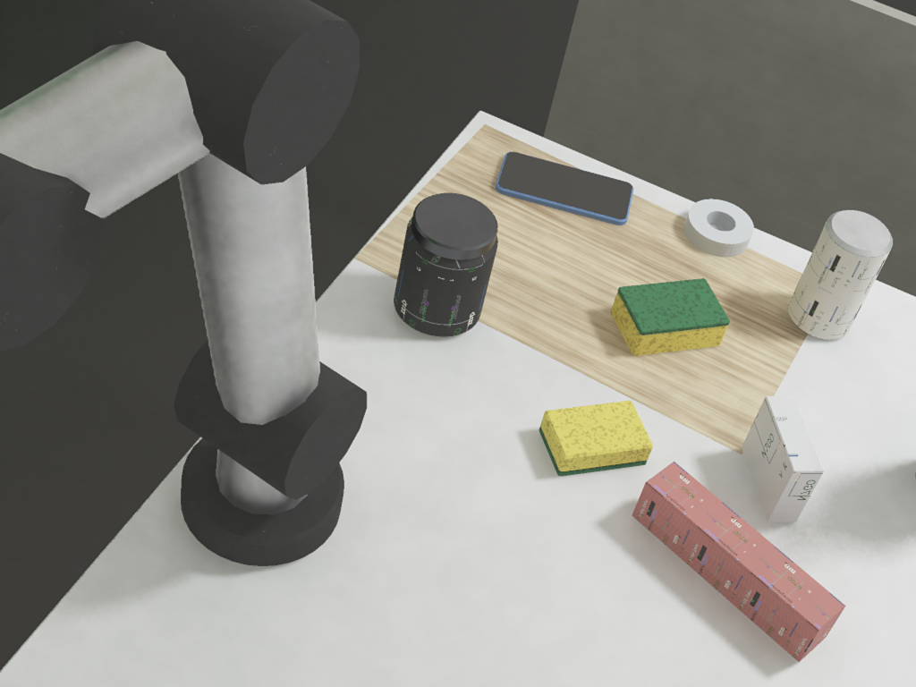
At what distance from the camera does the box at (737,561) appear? 1.18 metres
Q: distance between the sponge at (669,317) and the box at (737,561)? 0.29 metres
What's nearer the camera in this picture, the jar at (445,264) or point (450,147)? the jar at (445,264)
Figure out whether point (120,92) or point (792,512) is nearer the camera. point (120,92)
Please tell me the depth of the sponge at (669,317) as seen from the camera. 1.39 metres
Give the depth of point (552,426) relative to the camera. 1.28 metres
